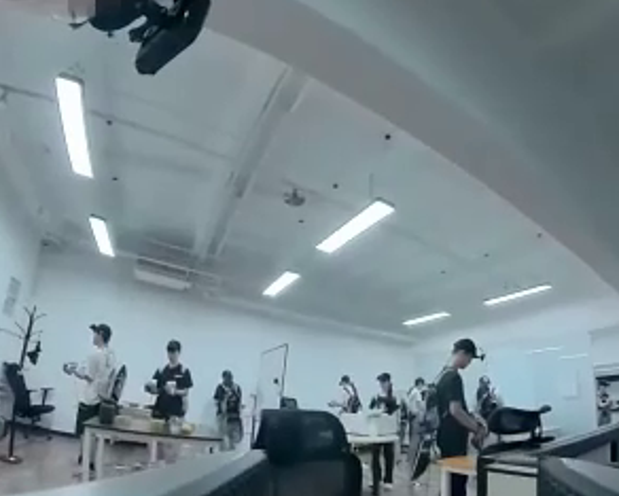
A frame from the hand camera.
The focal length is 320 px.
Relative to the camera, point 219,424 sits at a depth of 4796 millimeters.
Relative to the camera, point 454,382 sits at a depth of 2237 millimeters.
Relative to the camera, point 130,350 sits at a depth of 5127 millimeters.
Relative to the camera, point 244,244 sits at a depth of 5651 millimeters.
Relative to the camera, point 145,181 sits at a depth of 4081 millimeters.
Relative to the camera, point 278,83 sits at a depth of 2549 millimeters.
